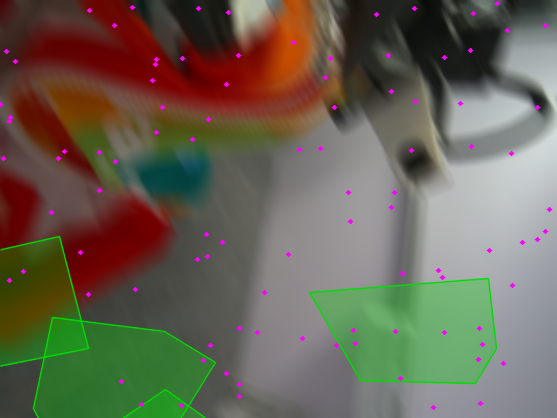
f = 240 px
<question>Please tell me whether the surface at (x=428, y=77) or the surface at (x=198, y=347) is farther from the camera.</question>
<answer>The surface at (x=198, y=347).</answer>
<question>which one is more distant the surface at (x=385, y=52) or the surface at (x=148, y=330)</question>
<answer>The surface at (x=148, y=330).</answer>
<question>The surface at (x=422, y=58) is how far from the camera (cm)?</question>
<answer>16.7 cm.</answer>
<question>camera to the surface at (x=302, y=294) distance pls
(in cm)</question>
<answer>65.6 cm.</answer>
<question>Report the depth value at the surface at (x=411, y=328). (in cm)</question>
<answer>44.5 cm.</answer>
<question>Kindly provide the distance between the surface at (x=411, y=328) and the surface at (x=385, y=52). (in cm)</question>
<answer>46.4 cm.</answer>
